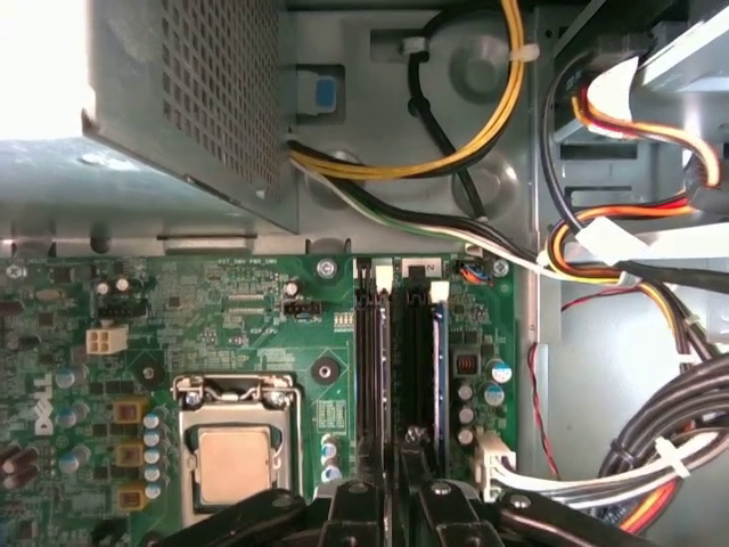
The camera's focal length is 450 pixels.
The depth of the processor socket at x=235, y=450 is 19 centimeters.
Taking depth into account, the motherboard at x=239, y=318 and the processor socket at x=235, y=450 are 5 centimeters apart.
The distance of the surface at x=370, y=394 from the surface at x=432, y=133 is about 11 centimeters.
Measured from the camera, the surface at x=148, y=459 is 18 centimeters away.
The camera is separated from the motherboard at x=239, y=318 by 19 centimeters.
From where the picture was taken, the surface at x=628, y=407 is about 21 centimeters away.
